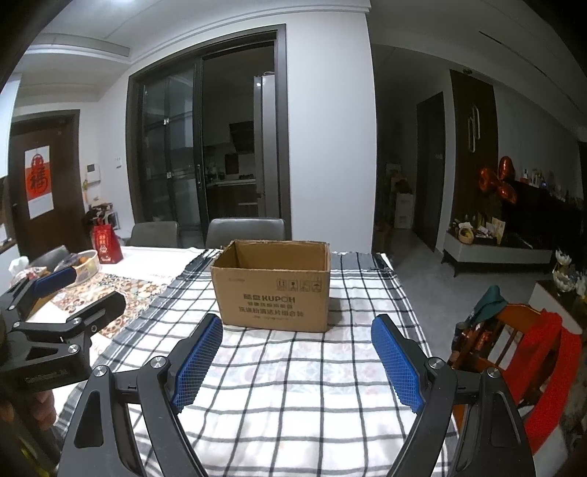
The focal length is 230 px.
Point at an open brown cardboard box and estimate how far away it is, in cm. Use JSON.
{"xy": [273, 290], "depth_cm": 41.6}
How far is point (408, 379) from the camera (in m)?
0.075
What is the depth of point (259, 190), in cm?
181.6
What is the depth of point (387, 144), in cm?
330.7
